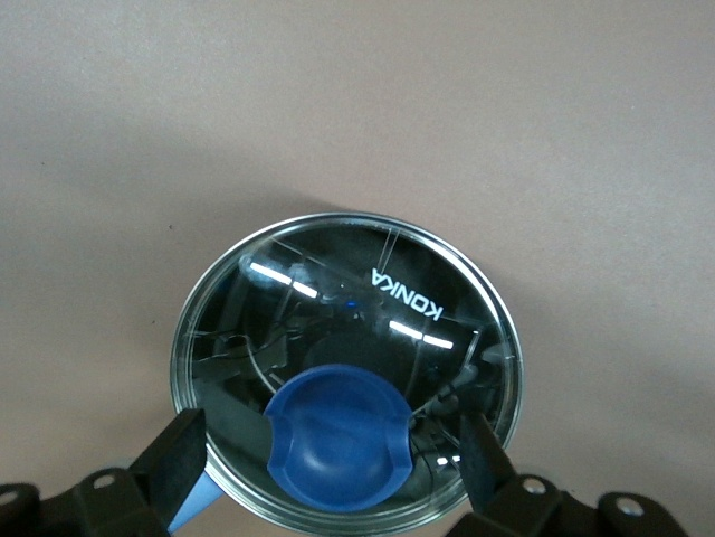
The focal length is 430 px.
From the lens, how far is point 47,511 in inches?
3.93

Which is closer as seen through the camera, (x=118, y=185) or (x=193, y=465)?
(x=193, y=465)

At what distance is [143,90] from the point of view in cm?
26.6

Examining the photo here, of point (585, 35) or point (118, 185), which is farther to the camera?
point (118, 185)

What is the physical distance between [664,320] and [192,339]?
294 mm

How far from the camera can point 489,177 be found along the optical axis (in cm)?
27.1

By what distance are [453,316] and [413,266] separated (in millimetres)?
30

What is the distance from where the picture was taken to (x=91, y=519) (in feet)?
0.289

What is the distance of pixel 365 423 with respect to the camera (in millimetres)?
167

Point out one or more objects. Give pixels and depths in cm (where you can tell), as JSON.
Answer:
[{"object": "blue handle", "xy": [193, 506]}, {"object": "glass lid", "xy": [369, 302]}, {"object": "blue knob", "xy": [337, 436], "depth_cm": 16.8}]

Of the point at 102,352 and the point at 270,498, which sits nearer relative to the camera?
the point at 270,498

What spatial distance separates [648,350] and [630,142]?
13.9 cm

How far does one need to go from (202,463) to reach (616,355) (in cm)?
27.0

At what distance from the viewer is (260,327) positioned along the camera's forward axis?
21.9cm

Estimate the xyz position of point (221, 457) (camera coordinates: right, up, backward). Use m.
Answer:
(-0.072, -0.095, -0.223)

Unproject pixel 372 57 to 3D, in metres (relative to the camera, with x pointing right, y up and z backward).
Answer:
(0.007, 0.130, -0.259)

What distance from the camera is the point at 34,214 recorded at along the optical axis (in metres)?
0.284

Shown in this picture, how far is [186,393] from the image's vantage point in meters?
0.213
